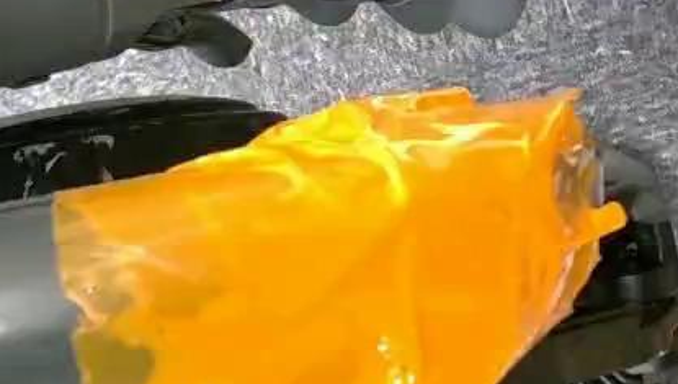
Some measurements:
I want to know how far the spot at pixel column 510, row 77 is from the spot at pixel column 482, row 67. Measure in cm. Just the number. 2.5
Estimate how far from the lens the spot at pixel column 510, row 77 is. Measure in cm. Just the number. 58.3
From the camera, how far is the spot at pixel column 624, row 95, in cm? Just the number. 54.4
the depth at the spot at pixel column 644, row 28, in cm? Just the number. 53.3
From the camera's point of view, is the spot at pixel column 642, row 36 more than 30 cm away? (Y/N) Y
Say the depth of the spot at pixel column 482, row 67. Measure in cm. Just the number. 59.2
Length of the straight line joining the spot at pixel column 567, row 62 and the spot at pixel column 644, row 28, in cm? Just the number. 6.1
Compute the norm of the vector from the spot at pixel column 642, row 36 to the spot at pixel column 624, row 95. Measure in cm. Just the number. 4.6
